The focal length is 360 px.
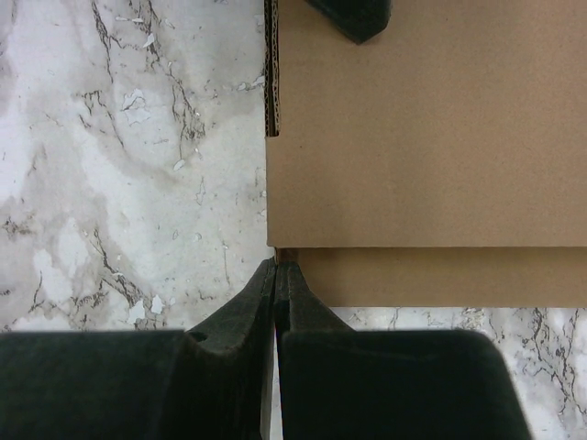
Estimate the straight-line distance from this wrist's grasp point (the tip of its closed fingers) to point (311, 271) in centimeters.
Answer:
1.6

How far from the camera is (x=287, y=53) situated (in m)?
0.131

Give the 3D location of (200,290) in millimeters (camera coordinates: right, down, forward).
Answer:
(-45, 32, 169)

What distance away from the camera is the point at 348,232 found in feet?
0.430

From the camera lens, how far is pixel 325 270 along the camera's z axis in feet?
0.511

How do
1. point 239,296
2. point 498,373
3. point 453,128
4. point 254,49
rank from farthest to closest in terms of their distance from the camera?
1. point 254,49
2. point 453,128
3. point 239,296
4. point 498,373

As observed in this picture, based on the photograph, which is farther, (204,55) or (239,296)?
(204,55)

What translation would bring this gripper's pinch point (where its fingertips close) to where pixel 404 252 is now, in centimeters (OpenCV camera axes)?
(5.3, -0.5, 0.3)

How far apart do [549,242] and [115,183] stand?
0.179 meters

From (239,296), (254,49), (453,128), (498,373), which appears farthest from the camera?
(254,49)

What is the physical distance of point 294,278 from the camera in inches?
4.69

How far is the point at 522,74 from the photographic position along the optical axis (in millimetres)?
123

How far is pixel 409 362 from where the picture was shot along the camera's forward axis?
3.2 cm

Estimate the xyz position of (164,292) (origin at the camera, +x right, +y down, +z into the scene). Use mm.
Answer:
(-62, 34, 170)

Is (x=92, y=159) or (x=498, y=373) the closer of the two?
(x=498, y=373)

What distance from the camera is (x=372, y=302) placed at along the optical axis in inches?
6.15

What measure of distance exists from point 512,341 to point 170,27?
21.0 centimetres

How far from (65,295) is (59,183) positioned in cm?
5.4

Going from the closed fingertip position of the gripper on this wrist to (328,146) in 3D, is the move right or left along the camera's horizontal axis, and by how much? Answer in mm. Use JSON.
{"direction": "right", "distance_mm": 19}

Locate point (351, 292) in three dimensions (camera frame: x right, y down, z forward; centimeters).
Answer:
(2.4, 3.1, 15.6)

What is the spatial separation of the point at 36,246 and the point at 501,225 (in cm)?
20.1

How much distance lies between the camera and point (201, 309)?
0.171m

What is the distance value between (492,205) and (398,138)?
41 mm

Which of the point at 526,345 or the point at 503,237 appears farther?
the point at 526,345

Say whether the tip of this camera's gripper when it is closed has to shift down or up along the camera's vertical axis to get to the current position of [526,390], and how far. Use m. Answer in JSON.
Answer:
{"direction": "down", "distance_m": 0.062}

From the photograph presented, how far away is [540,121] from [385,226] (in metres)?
0.065

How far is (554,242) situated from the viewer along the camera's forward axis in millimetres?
127
